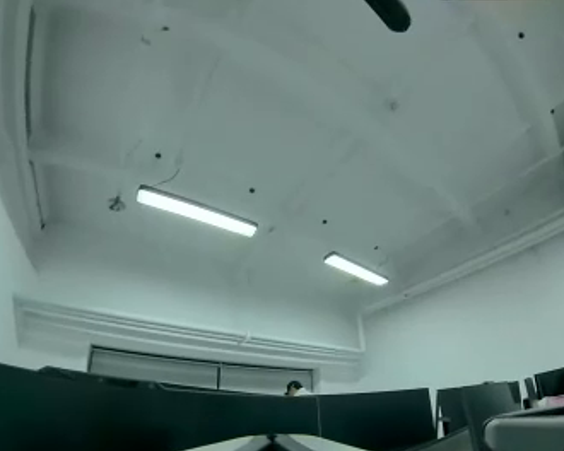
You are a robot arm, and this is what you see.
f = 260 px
The depth of the spot at pixel (349, 134) is 8.5 feet.
The depth of the ceiling lights seen at (197, 212) is 8.0 feet.
The depth of the spot at pixel (223, 381) is 10.5 feet.
The depth of the spot at pixel (381, 299) is 14.4 feet.
